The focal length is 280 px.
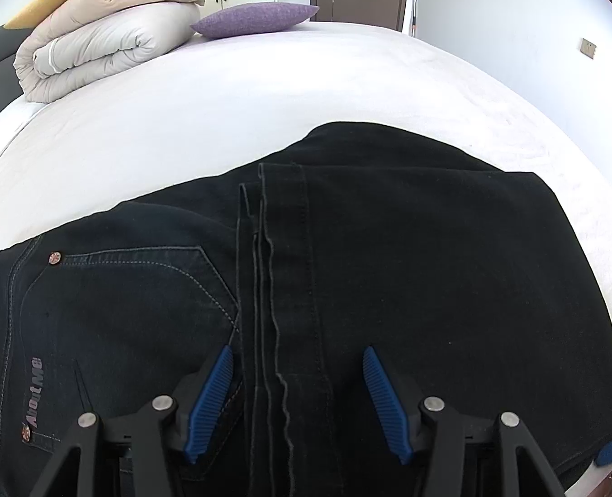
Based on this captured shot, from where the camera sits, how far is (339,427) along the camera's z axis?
0.325 ft

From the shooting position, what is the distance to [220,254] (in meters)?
0.147

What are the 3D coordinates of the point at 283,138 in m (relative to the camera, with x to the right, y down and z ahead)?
(-0.019, -0.100, 0.239)

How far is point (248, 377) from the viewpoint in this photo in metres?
0.110

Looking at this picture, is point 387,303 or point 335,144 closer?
point 387,303

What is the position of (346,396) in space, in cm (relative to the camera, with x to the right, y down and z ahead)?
(1.8, 6.3, 10.7)

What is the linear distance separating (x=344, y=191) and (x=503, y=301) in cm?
11.5

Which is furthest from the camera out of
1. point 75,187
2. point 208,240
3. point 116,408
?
point 75,187

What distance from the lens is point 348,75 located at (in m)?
0.362

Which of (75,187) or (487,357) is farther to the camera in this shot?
(75,187)

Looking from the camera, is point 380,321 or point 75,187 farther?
point 75,187

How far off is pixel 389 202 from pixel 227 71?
411 mm

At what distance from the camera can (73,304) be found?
13.0cm

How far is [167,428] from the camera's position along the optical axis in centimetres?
5.8

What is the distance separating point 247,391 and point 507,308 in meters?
0.149

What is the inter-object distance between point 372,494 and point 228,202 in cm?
17.6

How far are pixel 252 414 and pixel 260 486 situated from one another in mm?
33

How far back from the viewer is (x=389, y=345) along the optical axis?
0.119m

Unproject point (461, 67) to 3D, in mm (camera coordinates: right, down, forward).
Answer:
(364, -438, 476)

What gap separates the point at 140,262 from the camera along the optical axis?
14.6 cm

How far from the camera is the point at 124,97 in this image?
0.386m

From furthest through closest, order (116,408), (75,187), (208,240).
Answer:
(75,187)
(208,240)
(116,408)

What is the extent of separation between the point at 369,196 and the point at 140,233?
0.143 m
